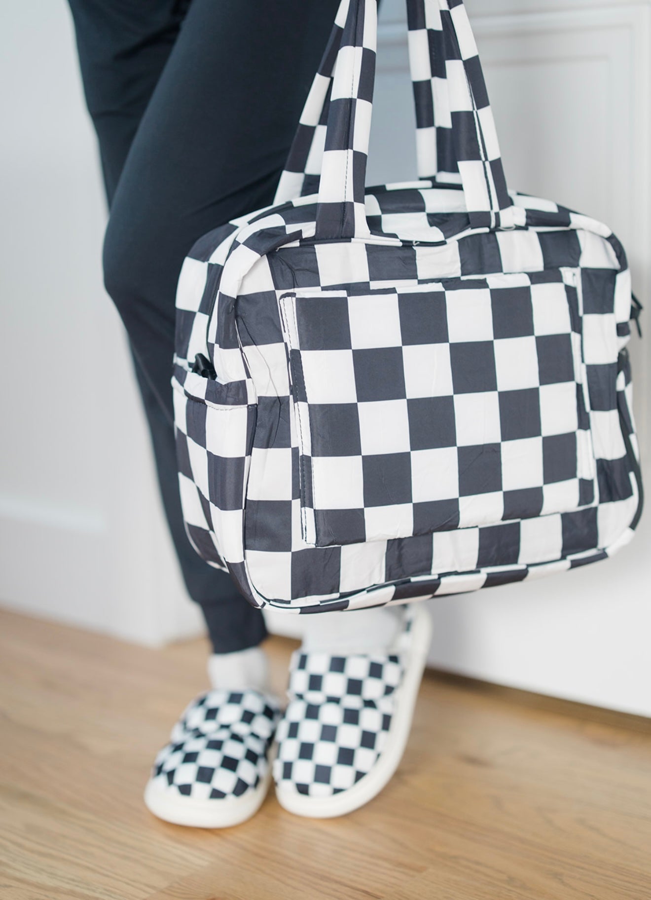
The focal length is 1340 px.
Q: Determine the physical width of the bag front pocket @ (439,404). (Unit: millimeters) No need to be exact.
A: approx. 220 millimetres
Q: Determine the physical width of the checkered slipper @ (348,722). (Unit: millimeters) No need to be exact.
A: approx. 114 millimetres
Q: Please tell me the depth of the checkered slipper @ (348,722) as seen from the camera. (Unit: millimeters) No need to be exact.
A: approx. 1146 millimetres
